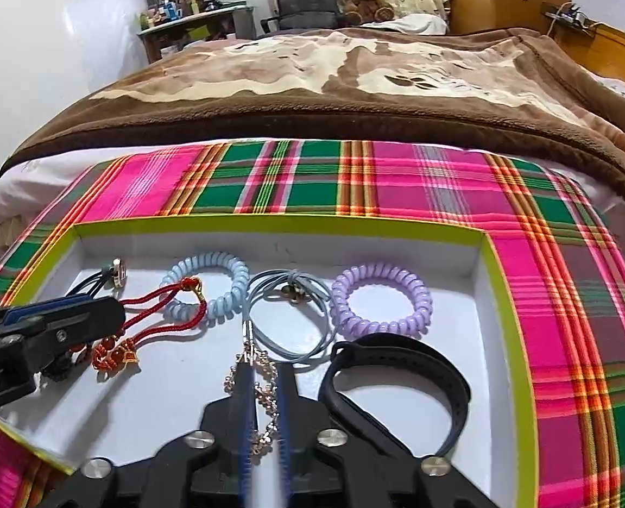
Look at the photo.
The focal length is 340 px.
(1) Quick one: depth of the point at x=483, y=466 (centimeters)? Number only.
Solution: 10.8
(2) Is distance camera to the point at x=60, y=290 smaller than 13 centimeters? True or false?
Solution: false
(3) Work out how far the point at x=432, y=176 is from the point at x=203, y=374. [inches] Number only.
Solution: 9.0
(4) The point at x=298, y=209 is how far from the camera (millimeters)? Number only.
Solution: 241
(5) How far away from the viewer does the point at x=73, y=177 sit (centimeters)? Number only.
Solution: 45.2
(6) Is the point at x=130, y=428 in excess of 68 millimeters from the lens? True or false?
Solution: true
